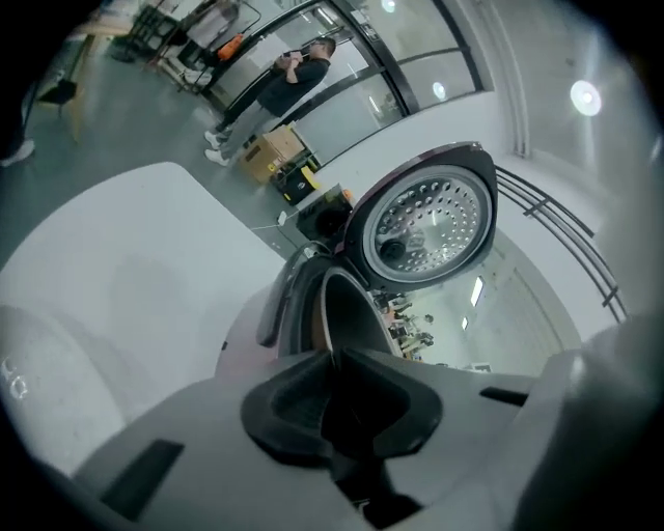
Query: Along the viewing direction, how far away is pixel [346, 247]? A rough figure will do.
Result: ~0.17 m.
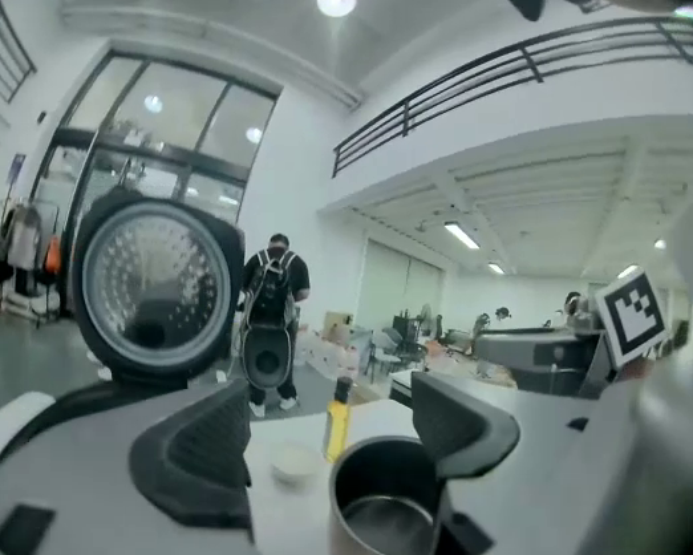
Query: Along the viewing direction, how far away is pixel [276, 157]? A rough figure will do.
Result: ~2.81 m.
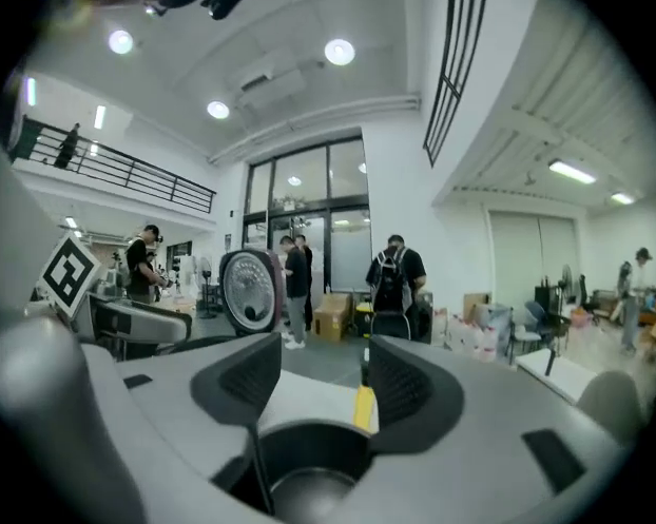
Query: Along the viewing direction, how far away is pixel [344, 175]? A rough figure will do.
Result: ~3.44 m.
